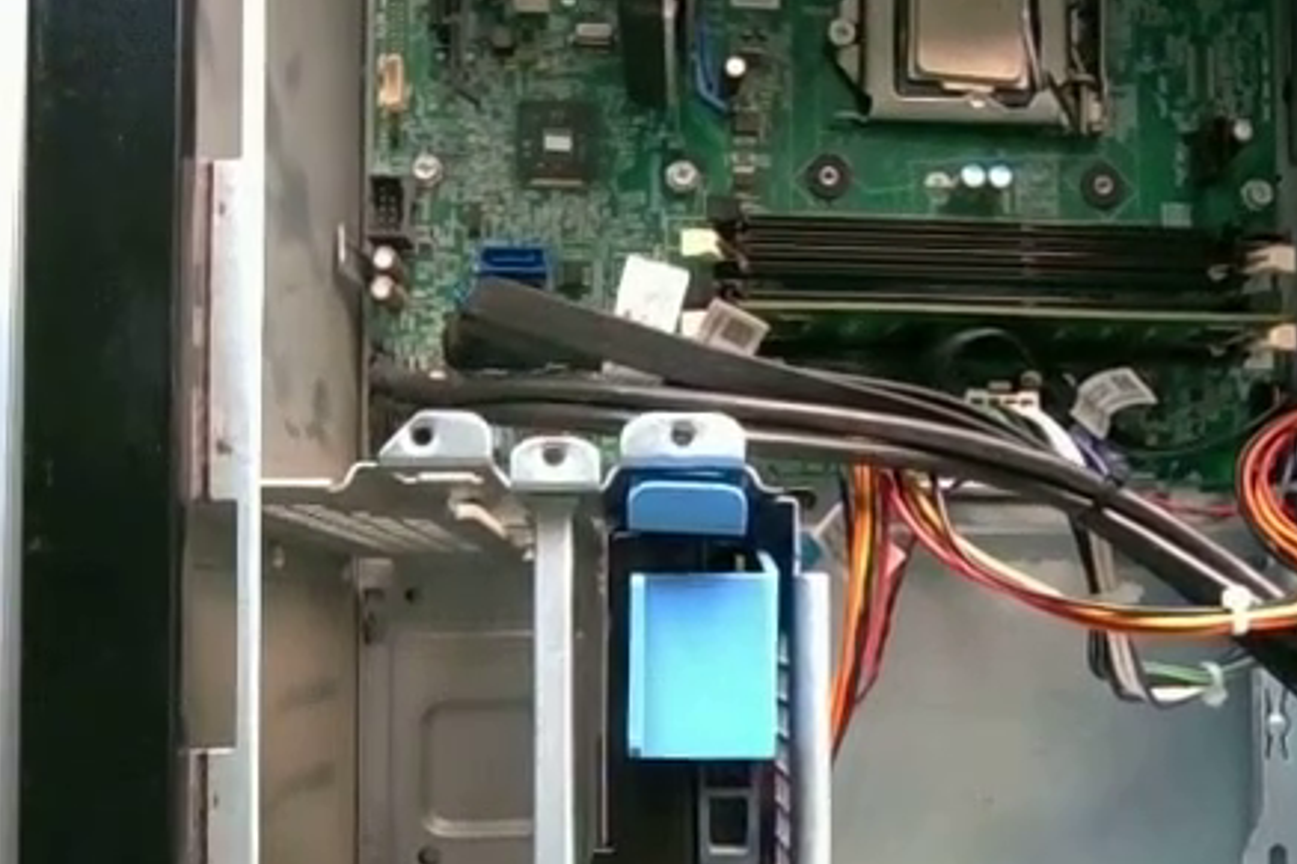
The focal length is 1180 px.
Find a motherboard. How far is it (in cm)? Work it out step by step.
Pixel: (885, 117)
Endpoints: (369, 161), (1277, 161)
Size in pixels = 1277 - 369 = 908 px
Physical size ≈ 24.4 cm
Depth = focal length * physical size / size in pixels = 1180 * 24.4 / 908 = 31.7 cm
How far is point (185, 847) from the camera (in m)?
0.145
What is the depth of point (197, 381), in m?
0.148
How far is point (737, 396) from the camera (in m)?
0.235
